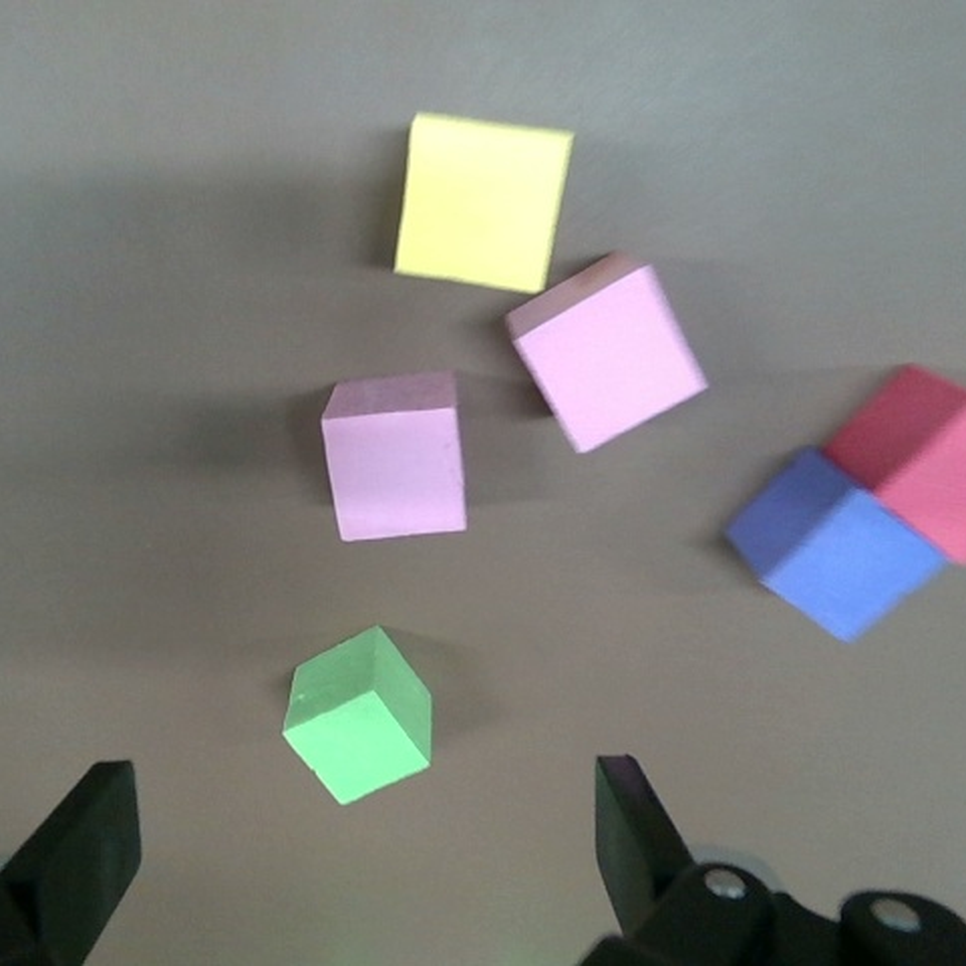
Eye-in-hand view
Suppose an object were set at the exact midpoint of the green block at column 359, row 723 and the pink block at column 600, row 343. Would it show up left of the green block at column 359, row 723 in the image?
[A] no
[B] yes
[A]
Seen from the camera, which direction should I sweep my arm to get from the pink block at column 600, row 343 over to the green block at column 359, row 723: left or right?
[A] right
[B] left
[B]
